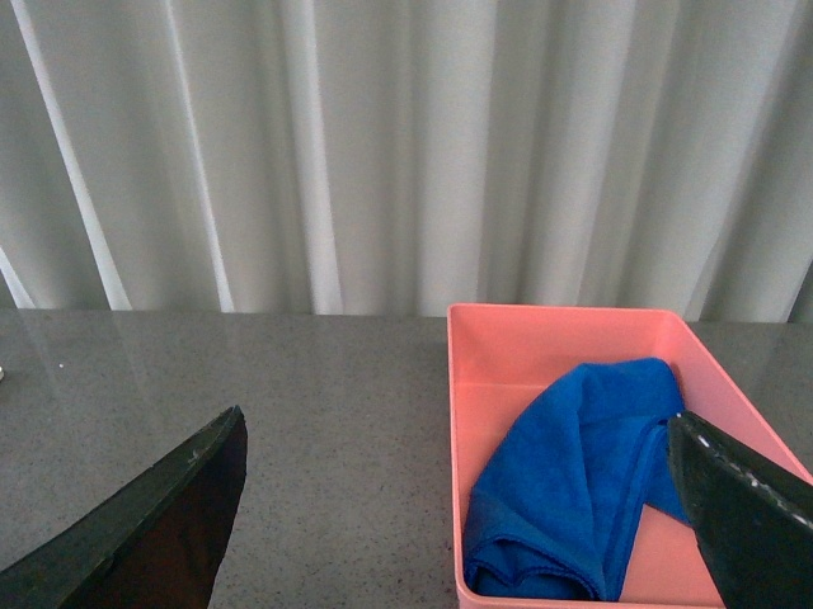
Relative to the jaws, the side-to-side position of the towel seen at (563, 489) is 0.120 m to the right.
The approach-axis offset between the TCP and the towel is 0.211 m.
